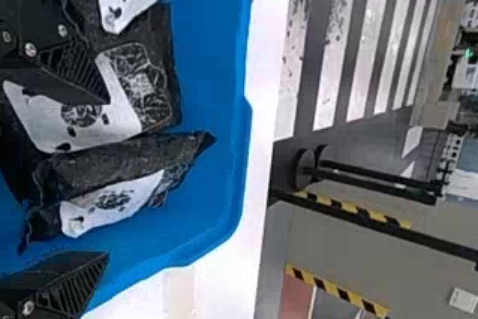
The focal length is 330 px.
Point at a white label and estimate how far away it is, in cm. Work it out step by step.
Location: (108, 205)
Endpoints: (62, 222), (155, 188)
Size in the image = sqrt((155 - 62)^2 + (222 - 188)^2) = 99 px
Actual size: about 6.4 cm
Depth = focal length * actual size / size in the image = 330 * 6.4 / 99 = 21.3 cm
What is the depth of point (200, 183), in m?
0.295
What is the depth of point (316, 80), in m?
2.304
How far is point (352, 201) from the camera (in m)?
2.366
